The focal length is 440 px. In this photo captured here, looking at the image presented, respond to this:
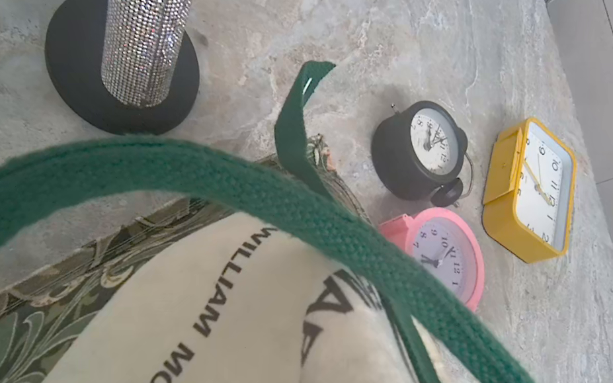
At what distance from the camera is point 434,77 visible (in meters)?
0.55

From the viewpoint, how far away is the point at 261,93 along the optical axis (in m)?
0.42

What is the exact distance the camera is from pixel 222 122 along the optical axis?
389 millimetres

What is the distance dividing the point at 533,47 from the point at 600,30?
4.44 inches

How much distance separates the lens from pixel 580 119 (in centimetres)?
71.8

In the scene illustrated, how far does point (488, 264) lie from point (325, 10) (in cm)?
31.7

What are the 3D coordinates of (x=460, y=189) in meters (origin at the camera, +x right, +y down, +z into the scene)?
(0.164, 0.001, 0.476)

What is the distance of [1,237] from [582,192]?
724mm

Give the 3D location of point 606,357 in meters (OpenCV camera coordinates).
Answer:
(0.396, 0.207, 0.565)

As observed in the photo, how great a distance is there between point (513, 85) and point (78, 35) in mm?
534

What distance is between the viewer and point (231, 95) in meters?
0.40

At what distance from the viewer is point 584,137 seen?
70.9 centimetres

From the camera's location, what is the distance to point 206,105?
1.271ft

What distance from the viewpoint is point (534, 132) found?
1.800ft

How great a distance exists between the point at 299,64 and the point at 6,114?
250mm

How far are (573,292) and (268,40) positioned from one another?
0.48m

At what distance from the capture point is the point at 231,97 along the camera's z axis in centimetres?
40.1

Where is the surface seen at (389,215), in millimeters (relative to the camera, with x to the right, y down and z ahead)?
(83, 26, 452)
